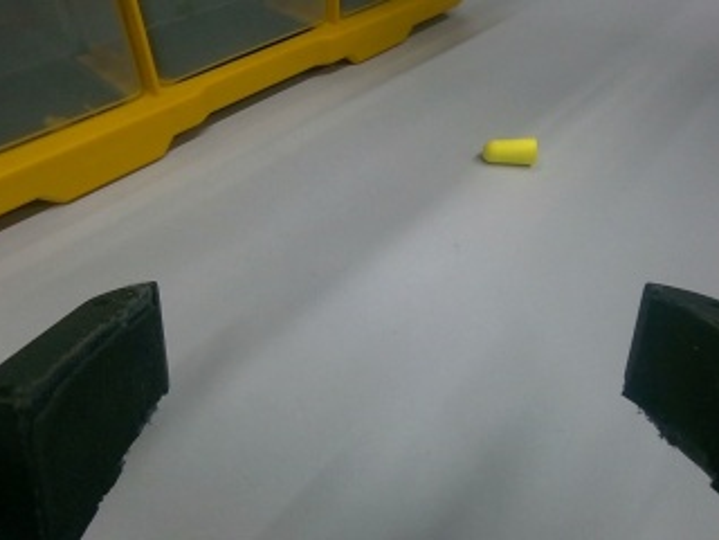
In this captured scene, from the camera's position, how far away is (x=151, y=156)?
22.6 centimetres

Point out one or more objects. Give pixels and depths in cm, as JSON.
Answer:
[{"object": "organiser", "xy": [102, 158], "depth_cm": 20.8}, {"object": "loose earplug", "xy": [513, 149], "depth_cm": 23.4}]

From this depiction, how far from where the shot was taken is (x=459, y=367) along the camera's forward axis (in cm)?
16.4

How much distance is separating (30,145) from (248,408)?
14.2 centimetres

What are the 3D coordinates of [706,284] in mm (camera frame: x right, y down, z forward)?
(136, 6, 192)

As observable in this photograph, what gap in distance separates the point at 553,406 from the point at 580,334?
0.033 meters

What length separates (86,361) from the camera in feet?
0.218

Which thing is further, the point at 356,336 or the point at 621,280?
the point at 621,280

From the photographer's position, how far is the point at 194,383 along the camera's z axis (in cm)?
15.6

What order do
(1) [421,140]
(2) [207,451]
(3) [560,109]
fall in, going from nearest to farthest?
(2) [207,451], (1) [421,140], (3) [560,109]

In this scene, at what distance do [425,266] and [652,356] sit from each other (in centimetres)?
12.2

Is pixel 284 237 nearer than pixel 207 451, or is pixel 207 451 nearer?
pixel 207 451

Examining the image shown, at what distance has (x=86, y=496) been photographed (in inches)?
2.58

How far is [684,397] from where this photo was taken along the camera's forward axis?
0.070m

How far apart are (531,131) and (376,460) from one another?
199mm

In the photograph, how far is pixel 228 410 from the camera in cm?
15.1

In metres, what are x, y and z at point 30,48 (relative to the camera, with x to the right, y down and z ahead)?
(-0.124, -0.083, 0.180)

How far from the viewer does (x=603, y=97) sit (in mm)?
292
